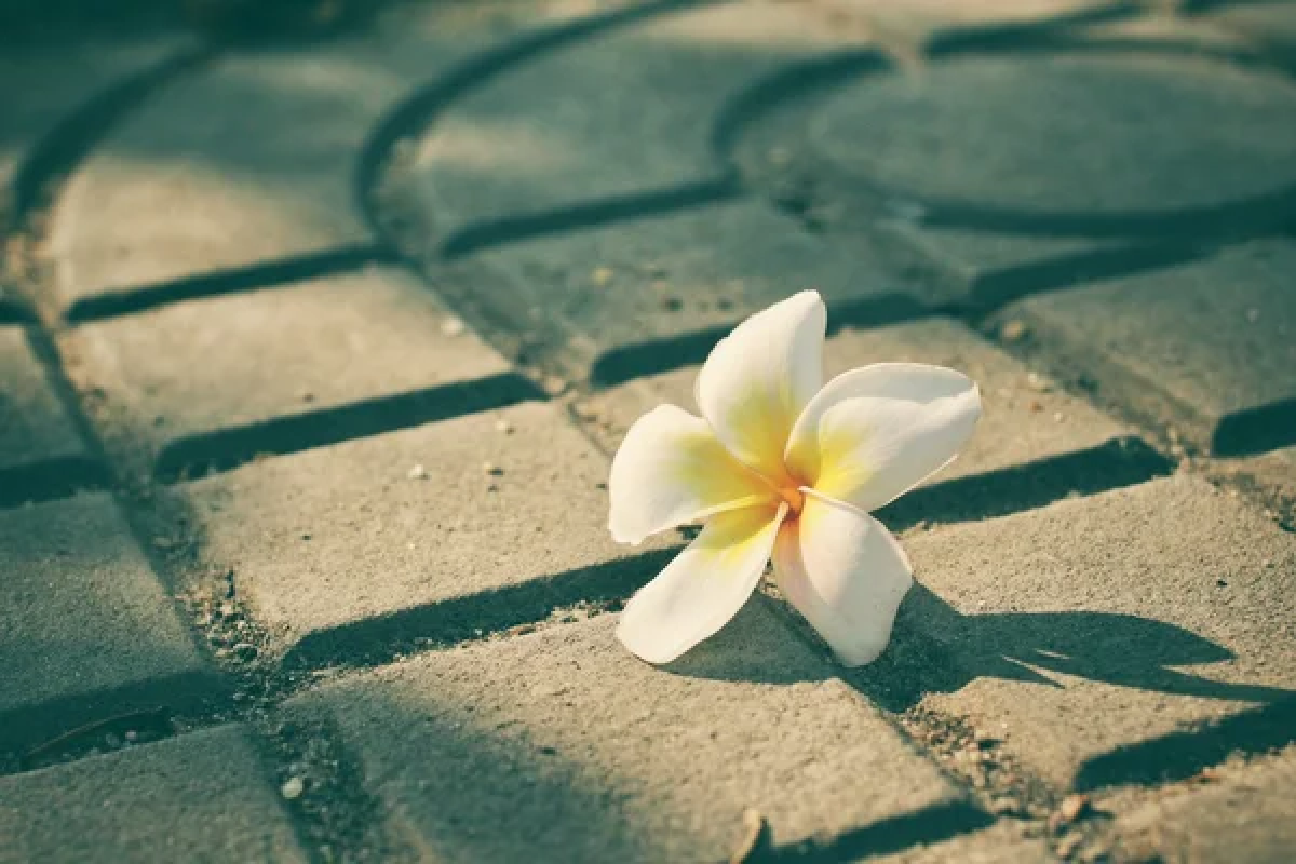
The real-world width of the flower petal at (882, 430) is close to 0.9 inches.
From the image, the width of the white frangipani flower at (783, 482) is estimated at 2.8 inches.
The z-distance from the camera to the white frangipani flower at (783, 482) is 17.4 inches.
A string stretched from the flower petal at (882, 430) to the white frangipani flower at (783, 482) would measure 0.9 inches.
